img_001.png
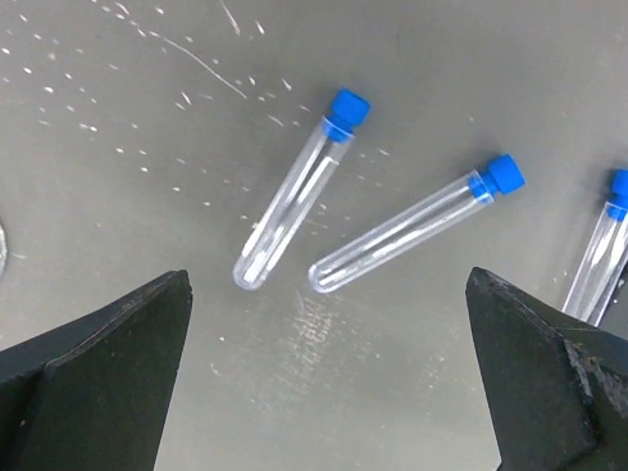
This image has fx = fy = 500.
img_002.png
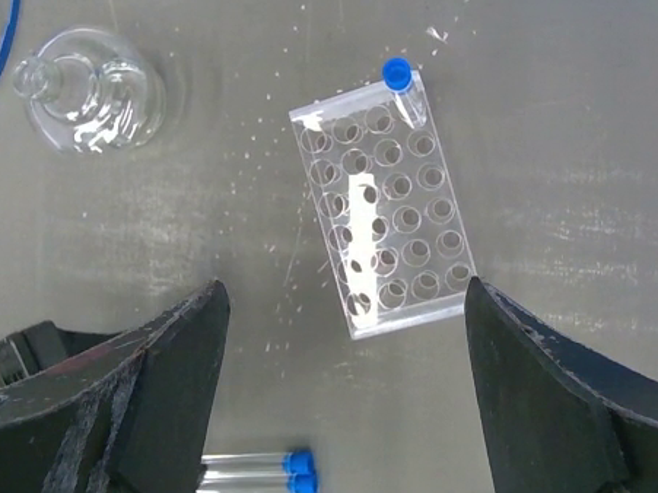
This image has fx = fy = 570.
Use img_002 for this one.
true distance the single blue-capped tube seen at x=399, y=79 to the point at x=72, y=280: 27 cm
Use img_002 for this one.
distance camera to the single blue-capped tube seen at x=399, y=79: 26 cm
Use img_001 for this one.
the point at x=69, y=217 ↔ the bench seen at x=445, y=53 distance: 17 cm
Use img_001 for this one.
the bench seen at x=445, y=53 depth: 17 cm
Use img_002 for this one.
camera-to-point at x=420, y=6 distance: 33 cm
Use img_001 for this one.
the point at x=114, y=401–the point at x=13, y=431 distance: 3 cm
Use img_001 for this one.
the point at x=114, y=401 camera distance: 10 cm
